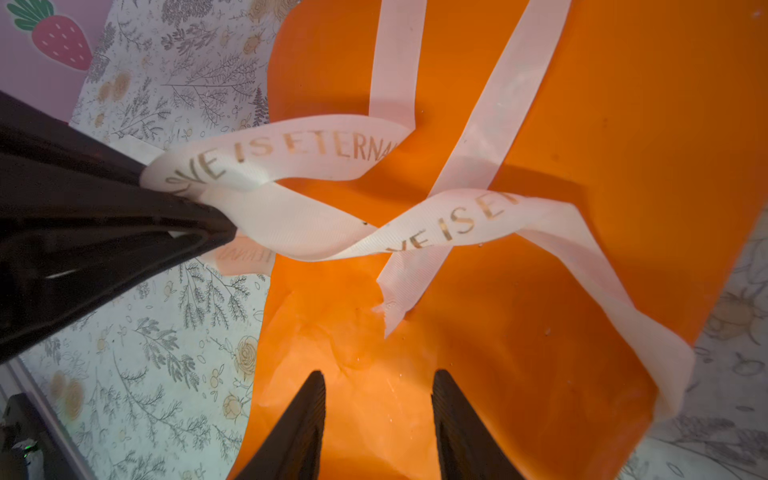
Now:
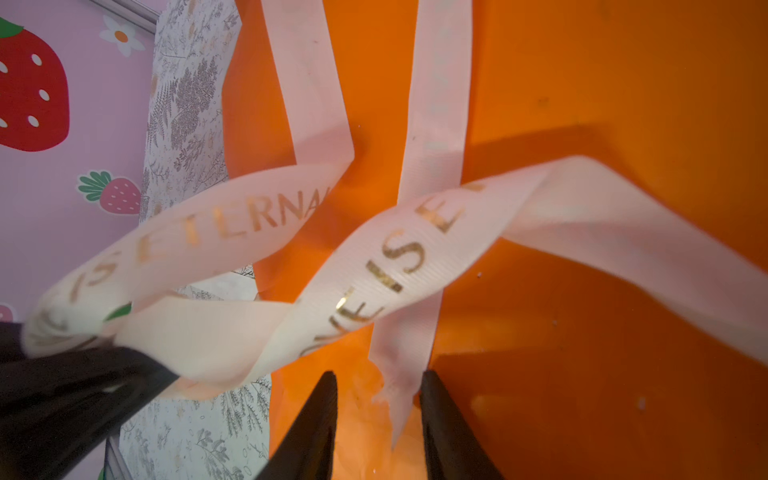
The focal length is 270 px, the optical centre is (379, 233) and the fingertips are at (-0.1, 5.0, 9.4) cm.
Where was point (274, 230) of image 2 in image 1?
[362, 162]
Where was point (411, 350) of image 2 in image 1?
[412, 282]
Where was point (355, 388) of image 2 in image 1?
[356, 301]
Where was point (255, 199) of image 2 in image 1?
[358, 134]
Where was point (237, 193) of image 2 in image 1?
[347, 125]
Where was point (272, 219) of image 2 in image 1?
[363, 153]
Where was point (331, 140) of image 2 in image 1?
[398, 109]
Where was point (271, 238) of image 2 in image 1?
[358, 166]
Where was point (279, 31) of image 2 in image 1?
[390, 4]
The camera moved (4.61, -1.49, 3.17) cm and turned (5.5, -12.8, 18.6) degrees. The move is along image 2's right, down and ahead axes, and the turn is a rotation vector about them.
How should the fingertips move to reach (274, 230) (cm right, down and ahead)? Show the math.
Match in image 1: (362, 162)
Lens distortion: small
Corrected for the turn = (362, 162) rotated by (-5.5, 12.8, -18.6) degrees = (404, 188)
Parallax in x = 404 - 274 = 130 px
Pixels from centre = 404 - 379 = 25 px
Depth = (focal length * move right - pixels from centre * move ahead) / parallax = (270 * 4.61 - 25 * 3.17) / 130 = (1244.7 - 79.25) / 130 = 1165.45 / 130 = 9.0 cm
Right of the camera = (x - centre x) * depth / focal length = (274 - 379) * 9.0 / 270 = -3.5 cm
Down from the camera = (y - centre y) * depth / focal length = (230 - 233) * 9.0 / 270 = -0.1 cm
From the fingertips = (right, down, depth) - fingertips = (-3.5, -0.1, 9.0) - (-0.1, 5.0, 9.4) = (-3.4, -5.1, -0.4) cm
Would the fingertips close on that exact spot? no
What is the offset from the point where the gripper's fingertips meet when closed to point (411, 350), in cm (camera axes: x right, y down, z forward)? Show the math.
Match in image 1: (412, 282)
Lens distortion: small
Corrected for the turn = (412, 282) rotated by (-5.5, 12.8, -18.6) degrees = (496, 288)
Parallax in x = 496 - 411 = 85 px
Pixels from centre = 496 - 379 = 117 px
Depth = (focal length * move right - pixels from centre * move ahead) / parallax = (270 * 4.61 - 117 * 3.17) / 85 = (1244.7 - 370.89) / 85 = 873.81 / 85 = 10.3 cm
Right of the camera ≈ 1.2 cm
Down from the camera ≈ 4.2 cm
From the fingertips = (right, down, depth) - fingertips = (1.2, 4.2, 10.3) - (-0.1, 5.0, 9.4) = (1.3, -0.8, 0.9) cm
Would the fingertips close on that exact spot? maybe
